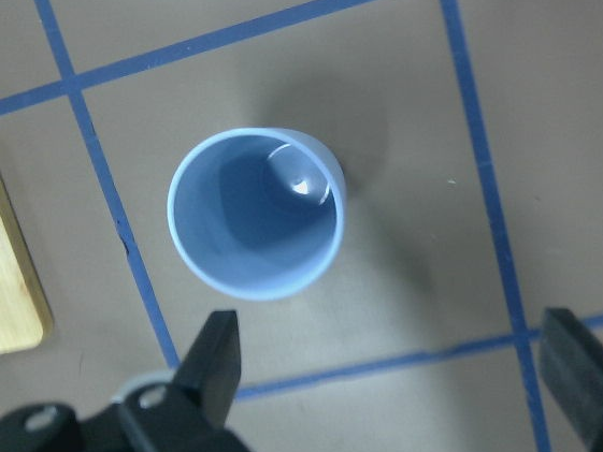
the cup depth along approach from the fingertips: 6.2 in
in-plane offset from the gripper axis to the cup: left 3.0 in, up 0.2 in
